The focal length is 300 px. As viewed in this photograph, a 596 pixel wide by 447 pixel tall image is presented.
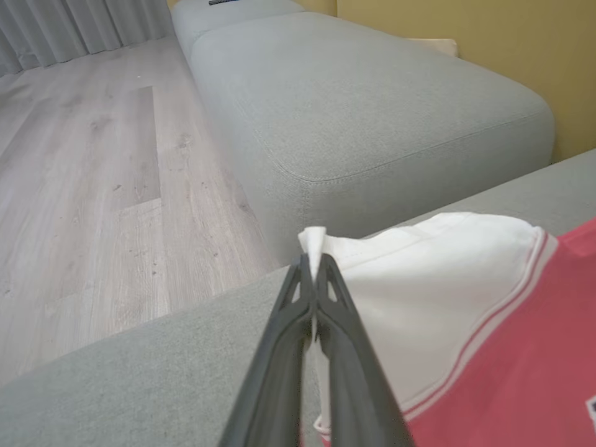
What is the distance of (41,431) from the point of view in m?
0.21

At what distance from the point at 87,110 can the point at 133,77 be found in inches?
20.09

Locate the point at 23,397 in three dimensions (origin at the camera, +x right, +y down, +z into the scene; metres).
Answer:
(-0.224, 0.142, 0.239)

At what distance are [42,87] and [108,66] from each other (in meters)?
0.48

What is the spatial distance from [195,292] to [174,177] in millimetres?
551

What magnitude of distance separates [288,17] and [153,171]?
29.37 inches

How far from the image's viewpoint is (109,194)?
3.579 ft

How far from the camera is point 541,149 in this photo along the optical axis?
1.785 ft

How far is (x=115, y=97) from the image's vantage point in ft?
6.06

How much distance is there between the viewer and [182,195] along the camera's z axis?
1028mm

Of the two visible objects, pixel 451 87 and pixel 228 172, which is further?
pixel 228 172

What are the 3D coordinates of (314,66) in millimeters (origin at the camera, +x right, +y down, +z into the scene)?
(37, -349, 684)

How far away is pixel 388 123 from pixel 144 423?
48.2cm

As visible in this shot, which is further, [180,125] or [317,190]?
[180,125]

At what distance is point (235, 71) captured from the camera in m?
0.78

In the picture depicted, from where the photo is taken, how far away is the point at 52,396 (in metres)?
0.23

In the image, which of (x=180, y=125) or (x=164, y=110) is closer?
(x=180, y=125)

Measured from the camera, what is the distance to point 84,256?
87.3 centimetres

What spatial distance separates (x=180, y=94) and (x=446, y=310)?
6.282 feet

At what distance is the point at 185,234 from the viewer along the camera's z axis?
2.908 feet

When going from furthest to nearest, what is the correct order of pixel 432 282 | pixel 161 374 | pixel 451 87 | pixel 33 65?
pixel 33 65, pixel 451 87, pixel 161 374, pixel 432 282

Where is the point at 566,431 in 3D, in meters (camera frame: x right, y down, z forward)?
(0.144, 0.112, 0.144)

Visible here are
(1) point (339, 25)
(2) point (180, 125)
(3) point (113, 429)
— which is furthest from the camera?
(2) point (180, 125)
